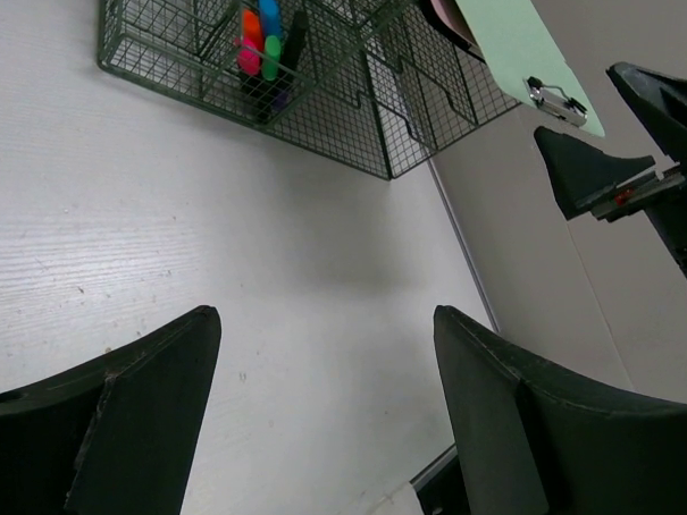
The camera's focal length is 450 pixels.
the depth at the spot at x=550, y=514?
0.071 m
the depth at the spot at x=404, y=466?
0.459 m
the depth at the spot at x=655, y=328?
0.626 m
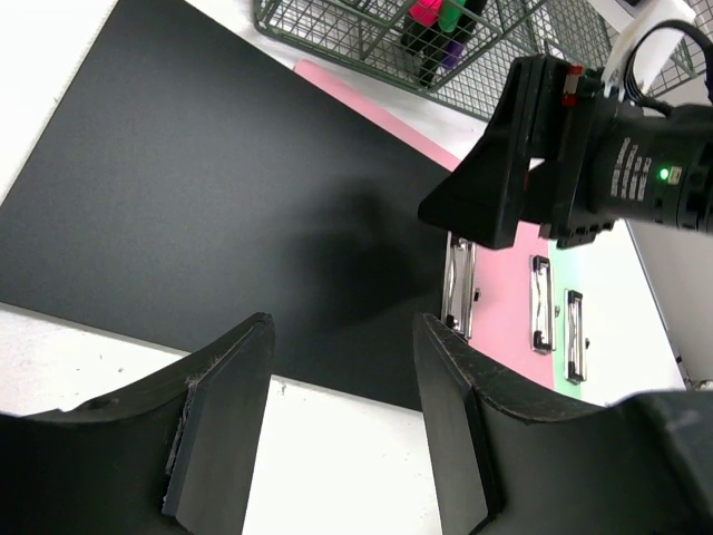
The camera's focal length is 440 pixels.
the depth at the spot at x=364, y=343?
0.297 m
the depth at the spot at x=384, y=223?
0.336 m
the depth at the spot at x=33, y=23?
0.231 m
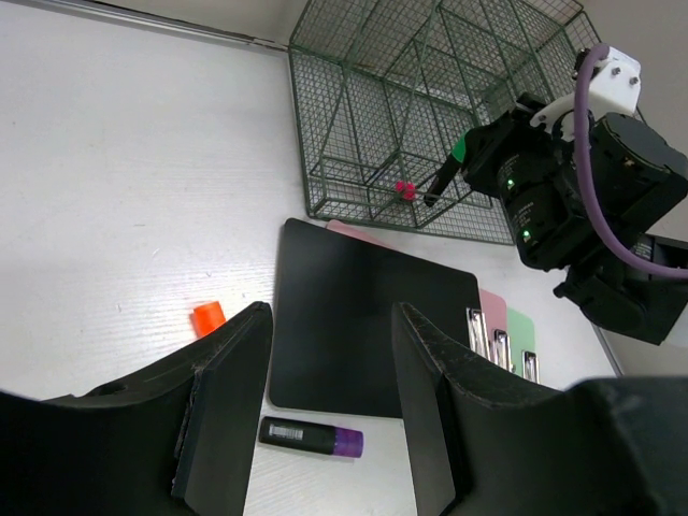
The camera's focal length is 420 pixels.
the depth at the spot at x=304, y=188?
0.534 m
the depth at the spot at x=360, y=362?
0.465 m
the depth at the spot at x=178, y=187?
0.450 m
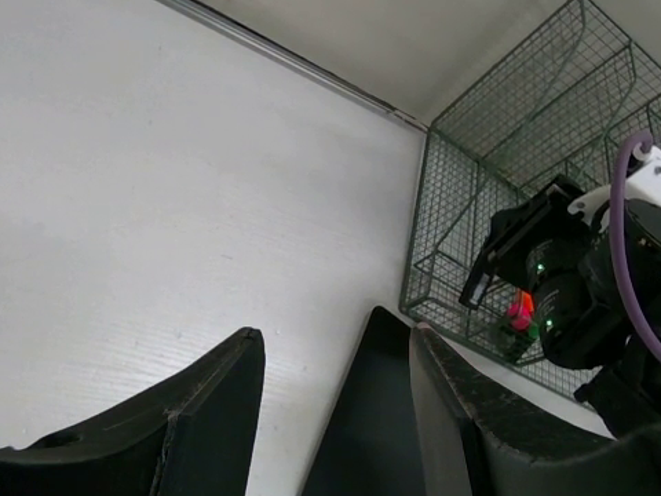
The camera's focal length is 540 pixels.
the depth at the spot at x=205, y=25?
0.617 m
the depth at the spot at x=149, y=186?
0.488 m
the depth at the spot at x=194, y=172?
0.519 m
